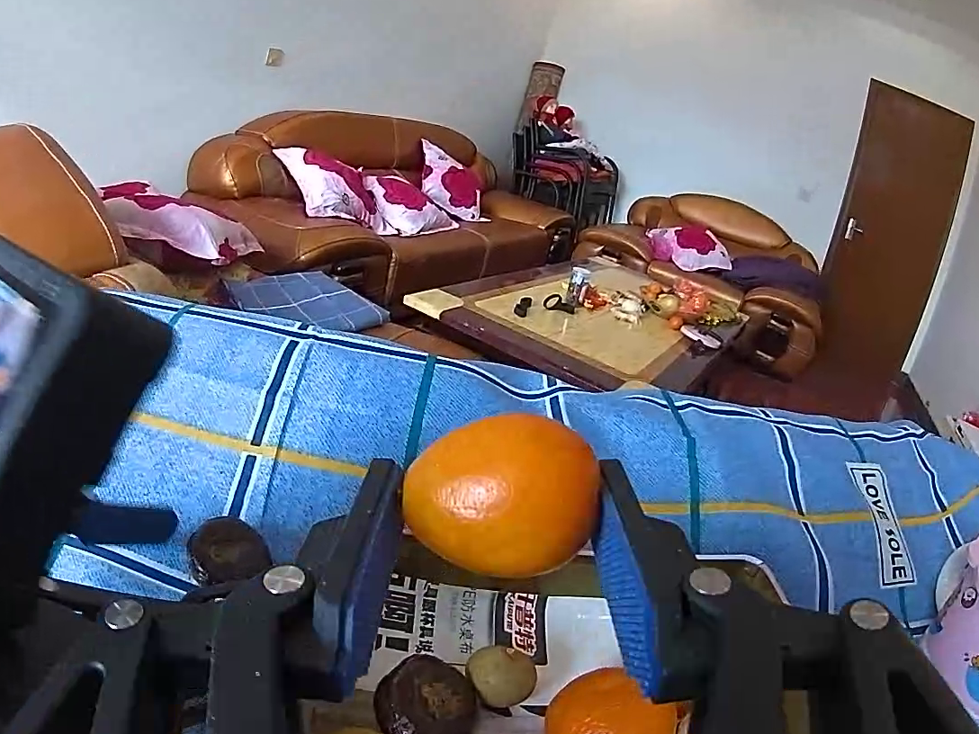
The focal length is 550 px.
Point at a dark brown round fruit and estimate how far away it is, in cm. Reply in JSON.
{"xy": [427, 708], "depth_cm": 15.2}
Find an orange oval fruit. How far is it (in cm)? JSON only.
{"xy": [502, 496], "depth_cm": 9.8}
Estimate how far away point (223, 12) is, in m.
1.951
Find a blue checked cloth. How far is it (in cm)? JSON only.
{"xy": [307, 298], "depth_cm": 135.1}
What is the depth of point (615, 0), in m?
3.810
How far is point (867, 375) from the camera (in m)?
3.297
